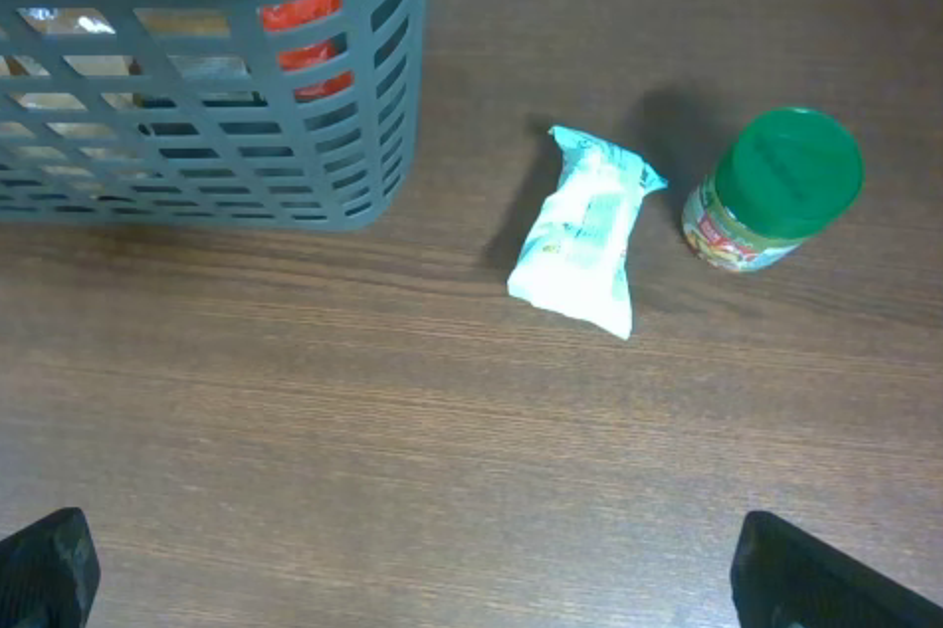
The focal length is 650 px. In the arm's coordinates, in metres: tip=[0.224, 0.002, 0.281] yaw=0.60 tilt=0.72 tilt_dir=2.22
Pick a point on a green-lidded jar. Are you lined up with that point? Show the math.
Green-lidded jar: pixel (781, 189)
Spot straight below the gripper: (439, 509)
Error right in the image ≈ 0.175 m
Error up in the image ≈ 0.159 m
Image right, in the arm's axes = (cos(yaw), sin(yaw)) = (cos(0.60), sin(0.60)) = (0.825, 0.565)
Image up, in the arm's axes = (-sin(yaw), cos(yaw)) = (-0.565, 0.825)
Move = error right · image right + error up · image up = 0.175 · (0.825, 0.565) + 0.159 · (-0.565, 0.825) = (0.055, 0.230) m
Goal = tip + move = (0.224, 0.002) + (0.055, 0.230) = (0.279, 0.232) m
Length of the move = √(0.055² + 0.230²) = 0.236 m
Lined up (within 0.02 m)? 0.236 ≥ 0.02, so no
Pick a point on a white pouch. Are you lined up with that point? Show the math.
White pouch: pixel (569, 278)
Spot straight below the gripper: (439, 509)
Error right in the image ≈ 0.074 m
Error up in the image ≈ 0.128 m
Image right, in the arm's axes = (cos(yaw), sin(yaw)) = (cos(0.60), sin(0.60)) = (0.825, 0.565)
Image up, in the arm's axes = (-sin(yaw), cos(yaw)) = (-0.565, 0.825)
Move = error right · image right + error up · image up = 0.074 · (0.825, 0.565) + 0.128 · (-0.565, 0.825) = (-0.011, 0.147) m
Goal = tip + move = (0.224, 0.002) + (-0.011, 0.147) = (0.213, 0.149) m
Length of the move = √((-0.011)² + 0.147²) = 0.147 m
Lined up (within 0.02 m)? 0.147 ≥ 0.02, so no
